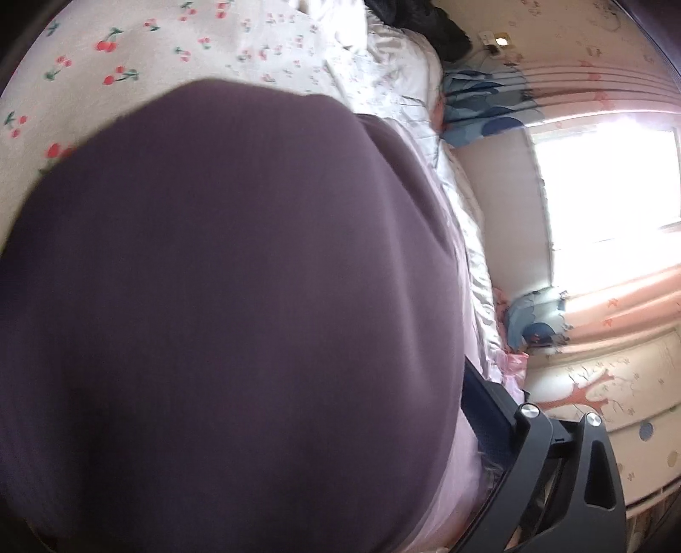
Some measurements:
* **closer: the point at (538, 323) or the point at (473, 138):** The point at (473, 138)
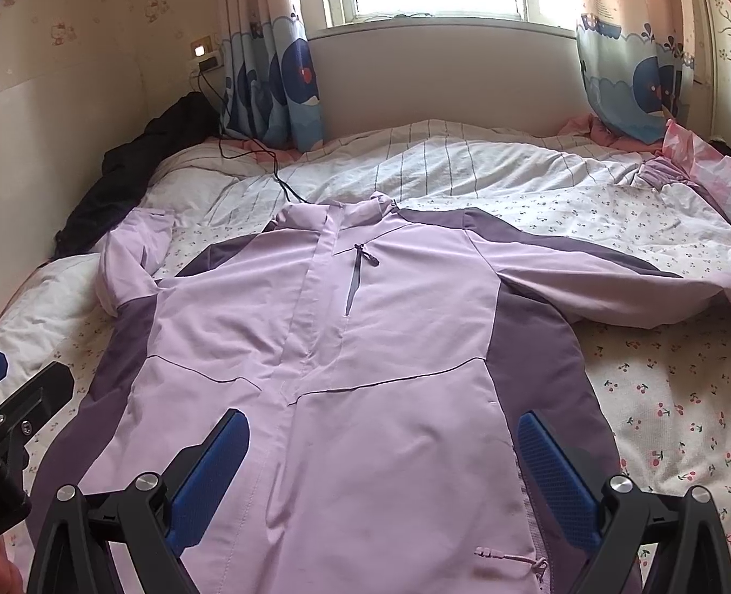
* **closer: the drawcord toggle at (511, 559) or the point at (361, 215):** The drawcord toggle at (511, 559)
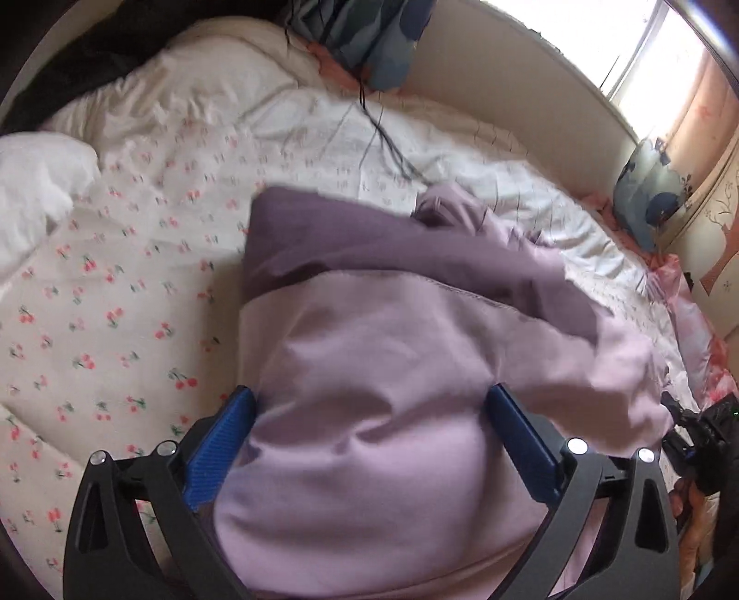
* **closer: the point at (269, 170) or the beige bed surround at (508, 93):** The point at (269, 170)
